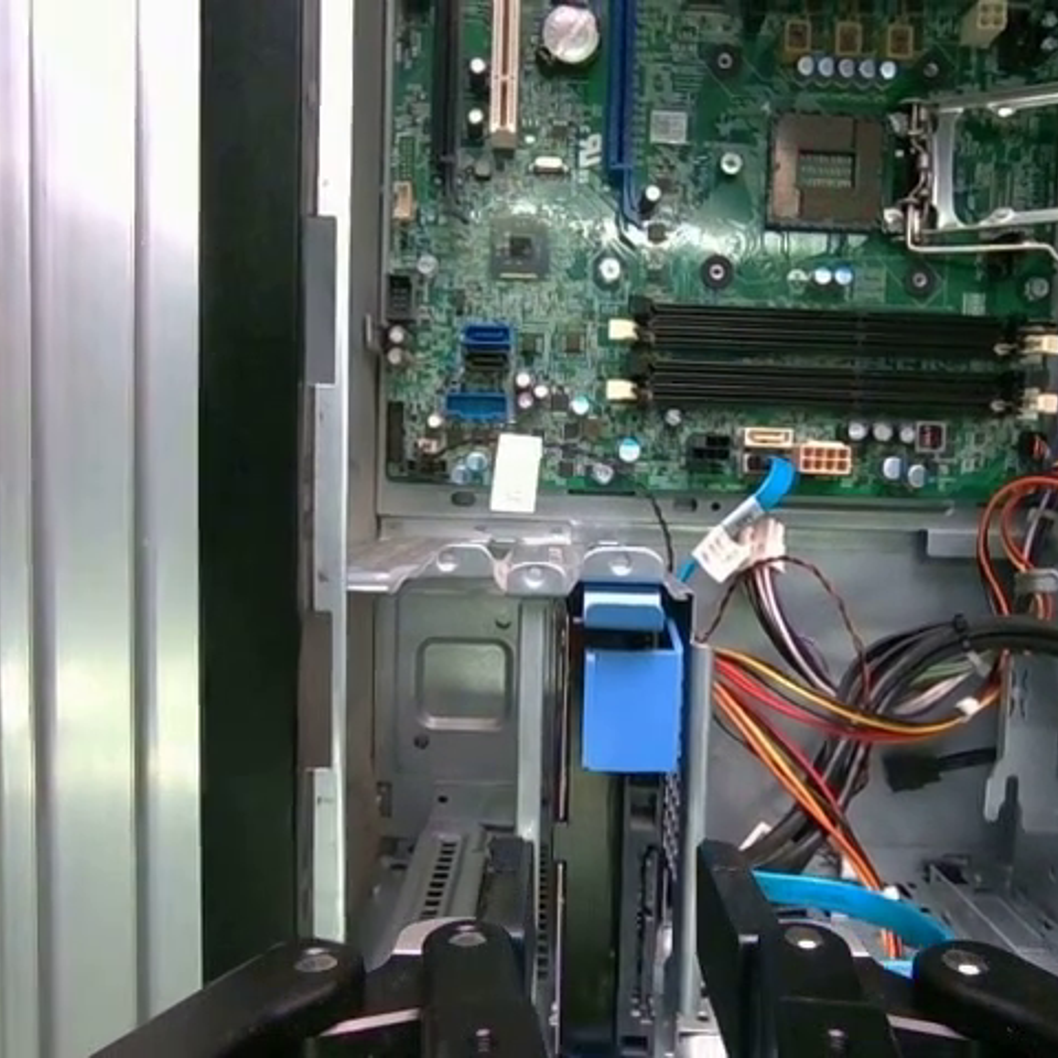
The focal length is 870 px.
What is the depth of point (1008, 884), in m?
0.338
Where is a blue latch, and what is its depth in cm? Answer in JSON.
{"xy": [633, 688], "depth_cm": 18.4}
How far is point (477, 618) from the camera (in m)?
0.338
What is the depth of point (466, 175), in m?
0.311
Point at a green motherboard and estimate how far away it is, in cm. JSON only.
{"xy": [558, 236], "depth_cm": 31.4}
